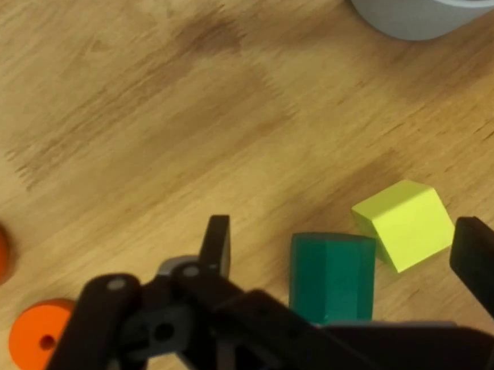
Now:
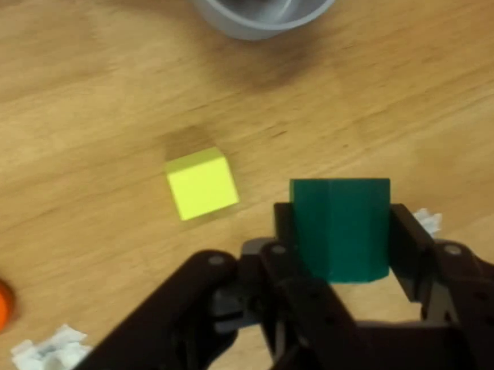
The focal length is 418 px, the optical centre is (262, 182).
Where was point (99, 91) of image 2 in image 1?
[286, 140]
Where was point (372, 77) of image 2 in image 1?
out of view
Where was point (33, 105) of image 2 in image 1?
[223, 174]
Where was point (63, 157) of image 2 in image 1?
[265, 223]
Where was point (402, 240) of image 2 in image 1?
on the gripper
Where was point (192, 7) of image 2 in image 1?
[358, 23]
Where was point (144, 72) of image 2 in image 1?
[327, 106]
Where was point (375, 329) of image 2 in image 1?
on the gripper
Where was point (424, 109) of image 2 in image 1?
out of view
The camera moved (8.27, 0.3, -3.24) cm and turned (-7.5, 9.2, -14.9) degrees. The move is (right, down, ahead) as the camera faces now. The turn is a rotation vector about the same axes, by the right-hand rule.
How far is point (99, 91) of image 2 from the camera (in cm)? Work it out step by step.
Match in image 1: (286, 140)
Lens distortion: small
Corrected for the turn = (286, 140) rotated by (7.5, -9.2, 14.9) degrees = (237, 83)
Disparity in x = 237 - 99 = 138 px
Pixels from centre = 237 - 262 = -25 px
Depth = (focal length * move right - pixels from centre * move ahead) / disparity = (418 * 8.27 - (-25) * (-3.24)) / 138 = (3456.86 - 81) / 138 = 3375.86 / 138 = 24.5 cm
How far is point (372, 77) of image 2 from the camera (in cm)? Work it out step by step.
Match in image 1: out of view, so can't triangulate
Depth by eye ≈ 28.3 cm
